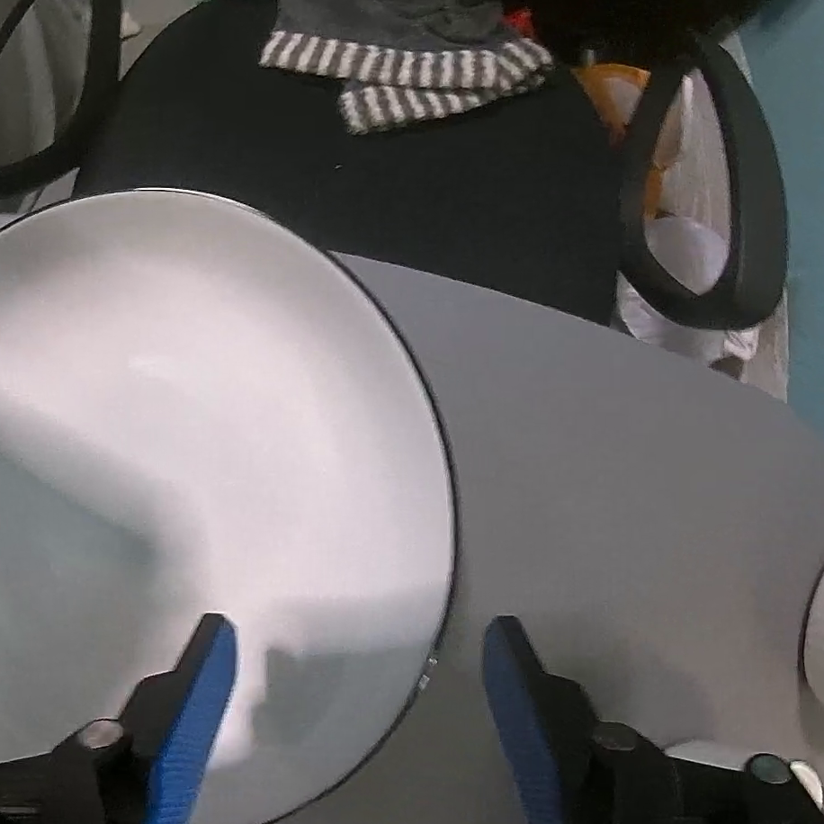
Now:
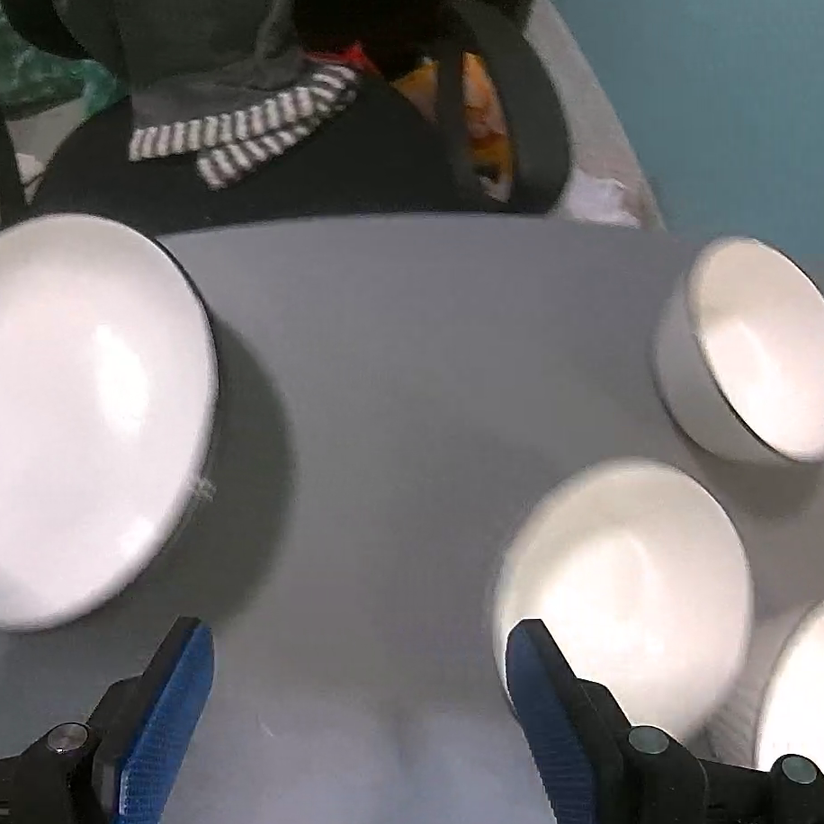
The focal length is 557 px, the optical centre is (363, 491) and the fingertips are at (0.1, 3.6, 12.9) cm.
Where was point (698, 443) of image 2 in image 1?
[809, 685]
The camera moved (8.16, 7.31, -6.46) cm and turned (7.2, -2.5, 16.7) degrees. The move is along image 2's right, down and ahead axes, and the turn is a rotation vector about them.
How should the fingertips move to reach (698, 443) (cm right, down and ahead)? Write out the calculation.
Same point in image 1: (809, 685)
Lens distortion: too large to triangulate
Depth ≈ 23.8 cm
Right of the camera ≈ 16.5 cm
Down from the camera ≈ -2.4 cm
From the fingertips = (right, down, depth) − fingertips = (16.5, -2.4, 23.8) − (0.1, 3.6, 12.9) = (16.4, -6.0, 10.9) cm
Would the fingertips close on that exact spot? no
